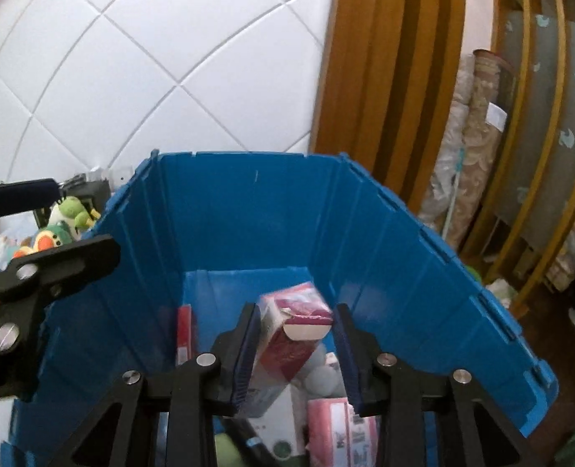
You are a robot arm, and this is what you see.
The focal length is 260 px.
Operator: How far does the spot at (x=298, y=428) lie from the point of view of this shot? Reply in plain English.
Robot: Measured from the camera, the spot at (x=298, y=428) is 26.5 centimeters away.
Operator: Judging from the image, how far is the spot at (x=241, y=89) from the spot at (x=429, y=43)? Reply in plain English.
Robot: From the spot at (x=241, y=89) to the spot at (x=429, y=43) it is 64.2 centimeters.
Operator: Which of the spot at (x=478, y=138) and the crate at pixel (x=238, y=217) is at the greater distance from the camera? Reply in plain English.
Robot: Of the two, the spot at (x=478, y=138) and the crate at pixel (x=238, y=217), the farther is the spot at (x=478, y=138).
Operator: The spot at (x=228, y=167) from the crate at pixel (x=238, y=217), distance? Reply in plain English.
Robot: The spot at (x=228, y=167) and the crate at pixel (x=238, y=217) are 11.7 centimeters apart.
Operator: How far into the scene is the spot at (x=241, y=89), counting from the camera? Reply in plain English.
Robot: Seen from the camera, the spot at (x=241, y=89) lies at a depth of 70.9 centimeters.
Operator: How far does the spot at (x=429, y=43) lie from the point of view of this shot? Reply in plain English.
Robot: Seen from the camera, the spot at (x=429, y=43) lies at a depth of 56.9 centimeters.
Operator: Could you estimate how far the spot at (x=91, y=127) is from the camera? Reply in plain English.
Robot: The camera sees the spot at (x=91, y=127) at a depth of 61.7 centimeters.
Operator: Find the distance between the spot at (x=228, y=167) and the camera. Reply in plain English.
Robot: The image puts the spot at (x=228, y=167) at a depth of 50.8 centimeters.
